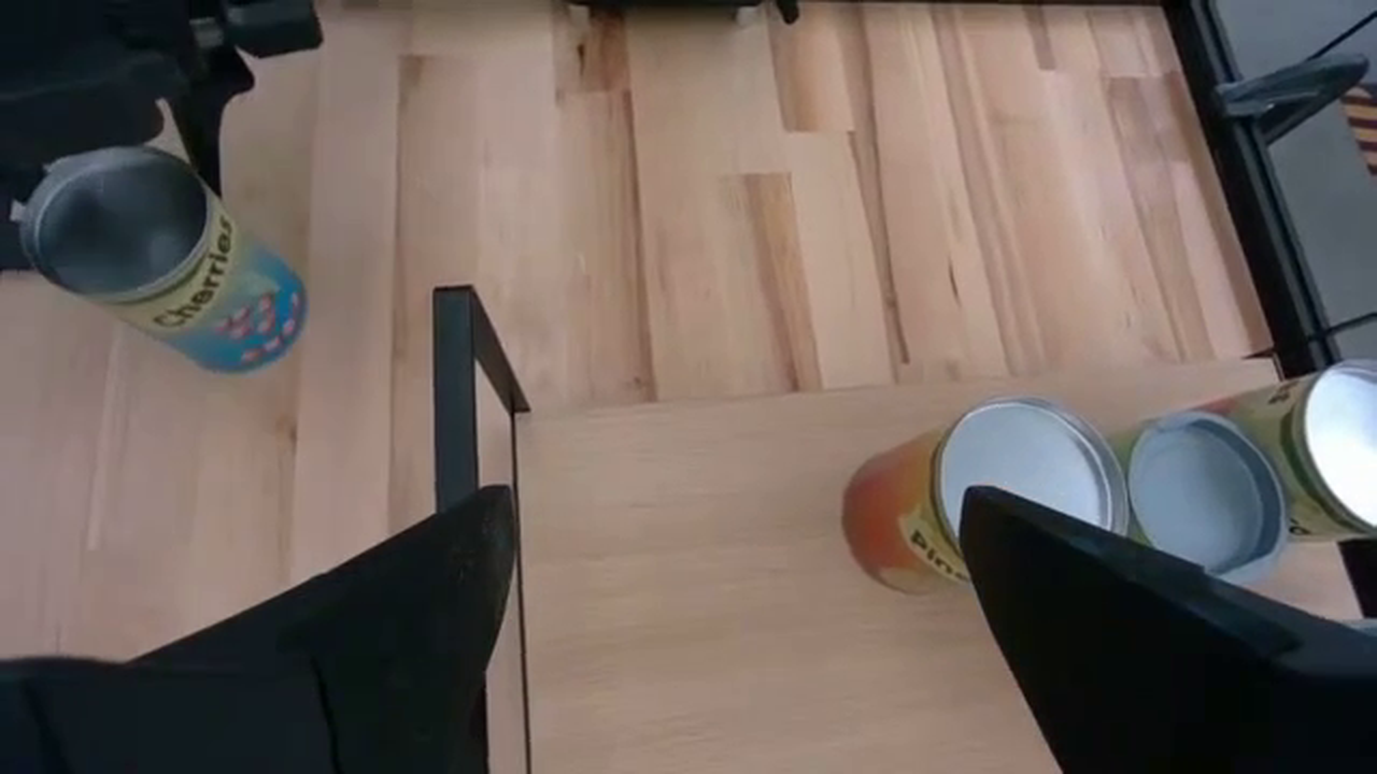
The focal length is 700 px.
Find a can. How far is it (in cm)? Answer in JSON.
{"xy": [132, 237], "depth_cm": 24.9}
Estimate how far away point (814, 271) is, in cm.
40.8
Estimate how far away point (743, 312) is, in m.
0.395
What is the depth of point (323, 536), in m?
0.339
